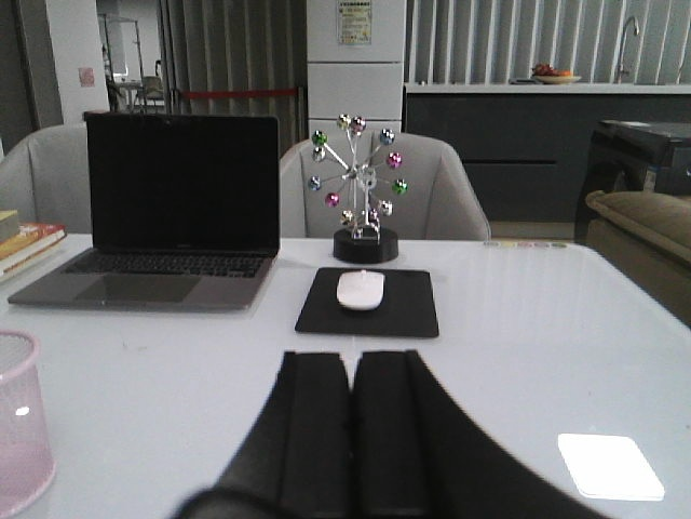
Please tell me the depth of point (107, 395) as seen from the camera. Report lengths in m. -> 0.484
Distance of point (240, 438) from the lens (m)? -> 0.426
How far is point (240, 438) from point (344, 254) (m)? -> 0.420
Give an estimate of the distance between point (107, 395) and point (69, 354). Report lengths in m. -> 0.100
